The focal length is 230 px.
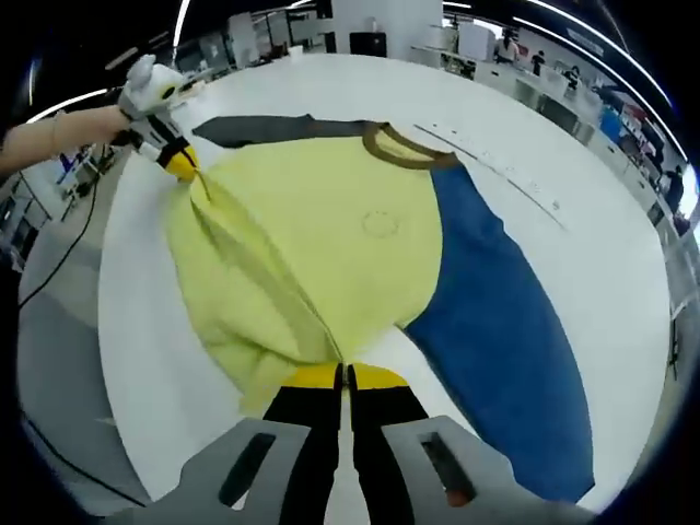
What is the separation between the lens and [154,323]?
0.169 metres

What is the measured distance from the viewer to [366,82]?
0.481 m

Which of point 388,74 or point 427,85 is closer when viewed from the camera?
point 427,85

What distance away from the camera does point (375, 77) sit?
1.702 ft

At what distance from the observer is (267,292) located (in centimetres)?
17.3

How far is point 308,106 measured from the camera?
1.296 ft

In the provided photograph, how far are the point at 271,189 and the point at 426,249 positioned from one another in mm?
176

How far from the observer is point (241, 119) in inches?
15.71

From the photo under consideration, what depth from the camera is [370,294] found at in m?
0.167

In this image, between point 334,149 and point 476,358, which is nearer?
point 476,358

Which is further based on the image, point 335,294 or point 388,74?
point 388,74

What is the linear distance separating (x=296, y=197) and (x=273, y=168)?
71 mm

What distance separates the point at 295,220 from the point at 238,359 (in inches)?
5.26

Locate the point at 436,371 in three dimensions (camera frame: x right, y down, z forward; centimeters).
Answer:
(6.3, 7.5, 13.9)

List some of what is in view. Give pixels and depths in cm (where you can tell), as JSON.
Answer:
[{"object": "brown collar", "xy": [407, 146], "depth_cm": 27.5}, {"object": "round white table", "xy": [613, 186]}]

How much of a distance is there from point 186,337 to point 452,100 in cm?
64.8

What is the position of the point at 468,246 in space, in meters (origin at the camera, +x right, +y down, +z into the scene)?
(0.110, -0.015, 0.186)

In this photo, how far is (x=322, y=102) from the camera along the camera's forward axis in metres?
0.403
